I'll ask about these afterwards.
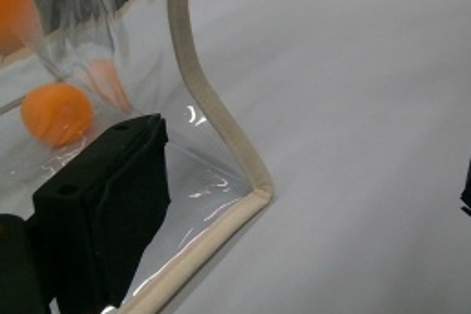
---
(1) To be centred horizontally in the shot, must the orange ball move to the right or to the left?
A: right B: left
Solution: A
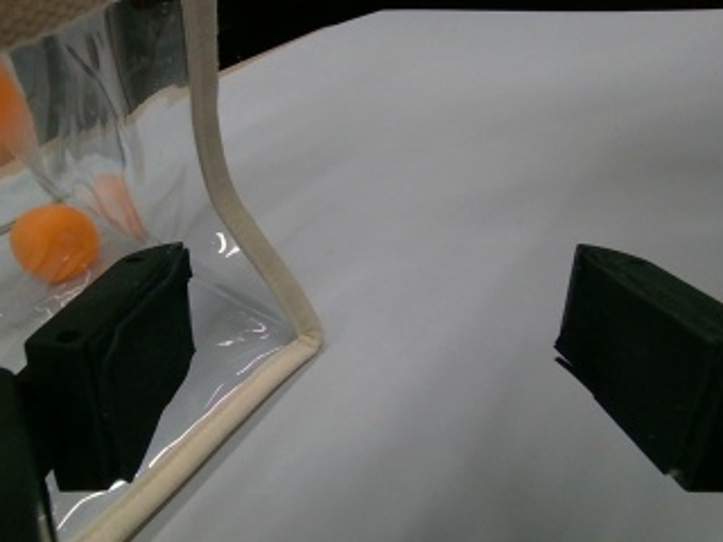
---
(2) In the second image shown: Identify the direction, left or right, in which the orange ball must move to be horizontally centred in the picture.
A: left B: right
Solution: B
